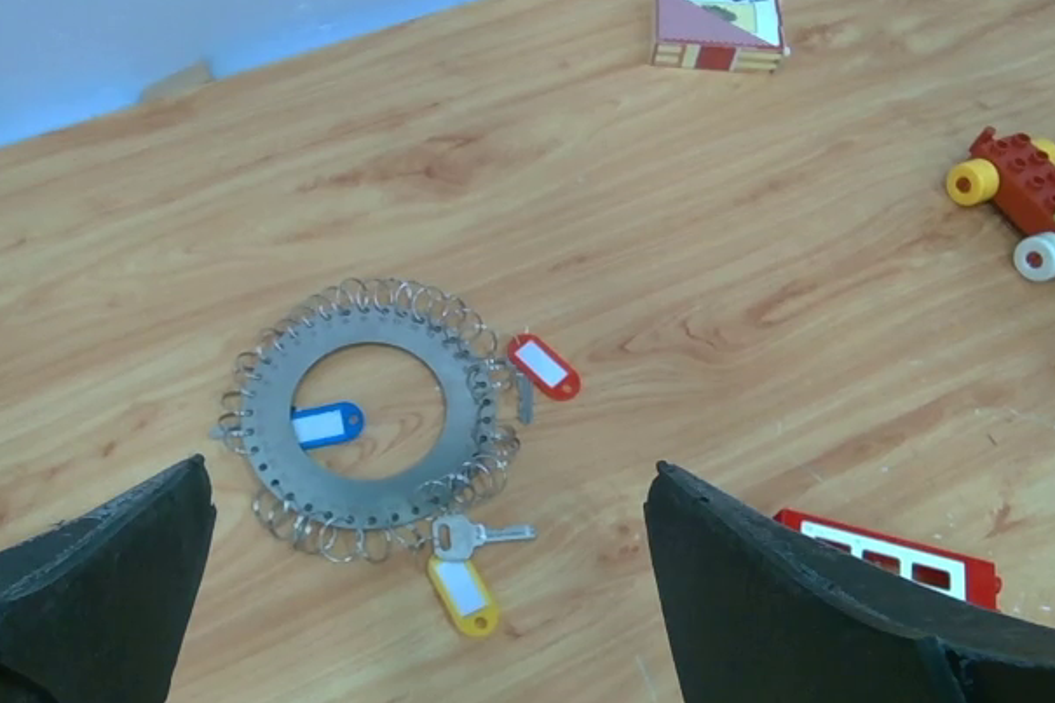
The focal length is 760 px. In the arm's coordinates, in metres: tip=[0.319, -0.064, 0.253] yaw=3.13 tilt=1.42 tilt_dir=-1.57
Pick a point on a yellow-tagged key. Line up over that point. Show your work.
Yellow-tagged key: at (456, 578)
Where the gripper would land: (461, 684)
Gap right in the picture ≈ -0.003 m
Gap up in the picture ≈ 0.049 m
Picture right, in the arm's axes = (cos(yaw), sin(yaw)) = (cos(3.13), sin(3.13)) = (-1.000, 0.012)
Picture up, in the arm's axes = (-sin(yaw), cos(yaw)) = (-0.012, -1.000)
Move = gap right × picture right + gap up × picture up = -0.003 × (-1.000, 0.012) + 0.049 × (-0.012, -1.000) = (0.002, -0.049) m
Goal = tip + move = (0.319, -0.064) + (0.002, -0.049) = (0.321, -0.113) m
Distance to move = √(0.002² + (-0.049)²) = 0.049 m
Lined up before moving (within 0.02 m)? 0.049 ≥ 0.02, so no
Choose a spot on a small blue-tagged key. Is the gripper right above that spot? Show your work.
Small blue-tagged key: at (326, 424)
Where the gripper would land: (461, 684)
Gap right in the picture ≈ -0.073 m
Gap up in the picture ≈ 0.133 m
Picture right, in the arm's axes = (cos(yaw), sin(yaw)) = (cos(3.13), sin(3.13)) = (-1.000, 0.012)
Picture up, in the arm's axes = (-sin(yaw), cos(yaw)) = (-0.012, -1.000)
Move = gap right × picture right + gap up × picture up = -0.073 × (-1.000, 0.012) + 0.133 × (-0.012, -1.000) = (0.071, -0.134) m
Goal = tip + move = (0.319, -0.064) + (0.071, -0.134) = (0.390, -0.198) m
Distance to move = √(0.071² + (-0.134)²) = 0.152 m
Lined up (within 0.02 m)? 0.152 ≥ 0.02, so no
